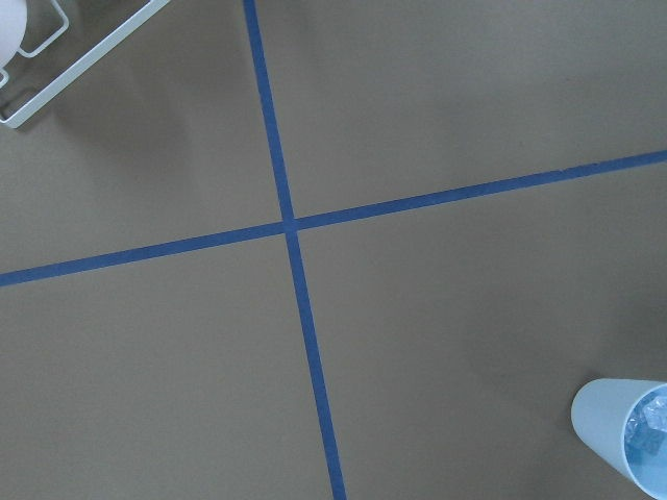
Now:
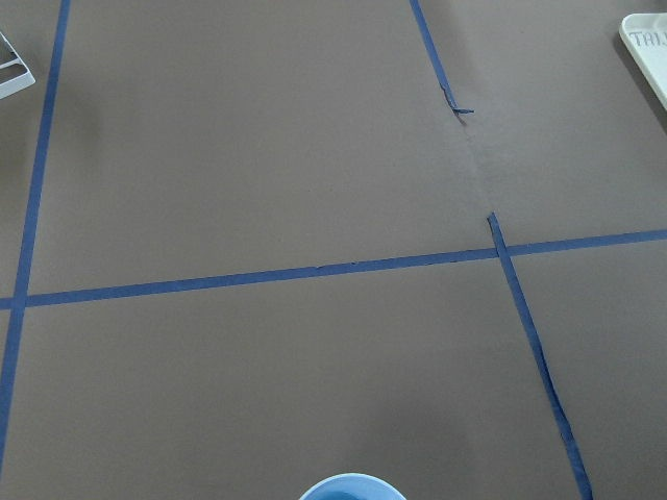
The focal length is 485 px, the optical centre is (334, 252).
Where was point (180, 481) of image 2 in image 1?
[469, 372]
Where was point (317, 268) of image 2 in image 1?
[561, 171]
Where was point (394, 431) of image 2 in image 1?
[640, 322]
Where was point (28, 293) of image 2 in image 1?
[295, 216]
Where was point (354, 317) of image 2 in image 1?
[600, 220]
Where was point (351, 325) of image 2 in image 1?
[598, 228]
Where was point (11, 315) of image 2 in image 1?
[287, 238]
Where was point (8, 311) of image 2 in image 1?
[283, 235]
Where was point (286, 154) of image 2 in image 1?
[515, 37]
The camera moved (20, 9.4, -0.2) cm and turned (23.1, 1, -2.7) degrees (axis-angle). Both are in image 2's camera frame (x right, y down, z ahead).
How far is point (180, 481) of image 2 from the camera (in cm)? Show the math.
Same point in image 1: (469, 372)
Lens distortion: small
Without the rotation = (469, 372) rotated by (-23.1, -1, 2.7) degrees = (476, 624)
Parallax in x = 476 - 180 = 296 px
Pixels from centre = 476 - 334 = 142 px
Depth = (focal length * move right - pixels from centre * move ahead) / parallax = (485 * 20 - 142 * (-0.2)) / 296 = (9700 - (-28.4)) / 296 = 9728.4 / 296 = 32.9 cm
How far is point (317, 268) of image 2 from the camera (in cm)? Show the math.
Same point in image 1: (561, 171)
Lens distortion: small
Without the rotation = (561, 171) rotated by (-23.1, -1, 2.7) degrees = (554, 380)
Parallax in x = 554 - 317 = 237 px
Pixels from centre = 554 - 334 = 220 px
Depth = (focal length * move right - pixels from centre * move ahead) / parallax = (485 * 20 - 220 * (-0.2)) / 237 = (9700 - (-44)) / 237 = 9744 / 237 = 41.1 cm
